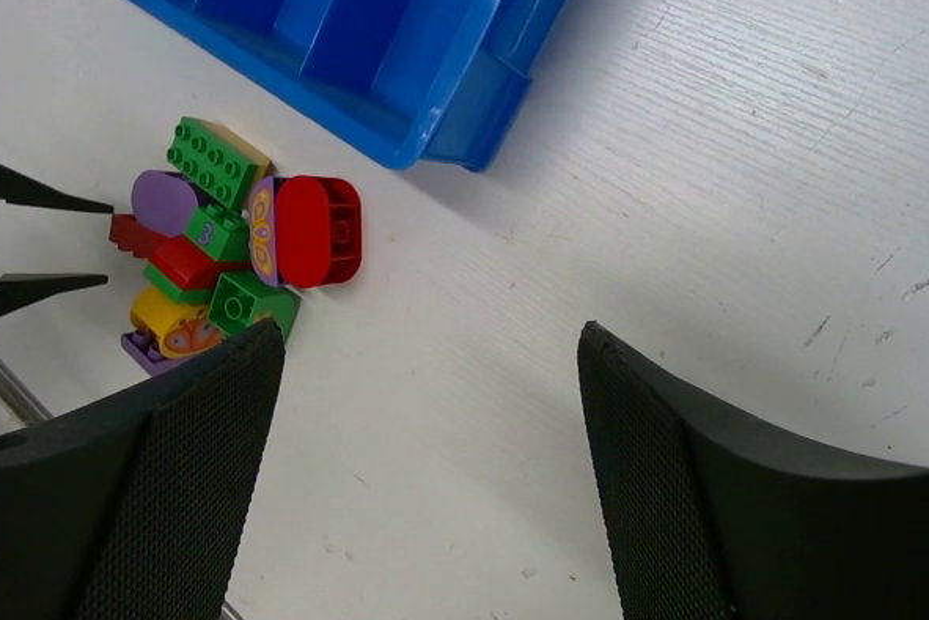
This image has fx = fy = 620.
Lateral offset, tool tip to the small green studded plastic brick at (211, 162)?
Left: 143 millimeters
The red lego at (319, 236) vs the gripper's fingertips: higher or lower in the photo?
Higher
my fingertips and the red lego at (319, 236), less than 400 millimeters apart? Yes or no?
Yes
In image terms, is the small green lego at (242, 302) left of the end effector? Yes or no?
Yes
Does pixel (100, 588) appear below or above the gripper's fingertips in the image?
Below
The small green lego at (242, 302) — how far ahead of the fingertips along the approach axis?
127 millimeters
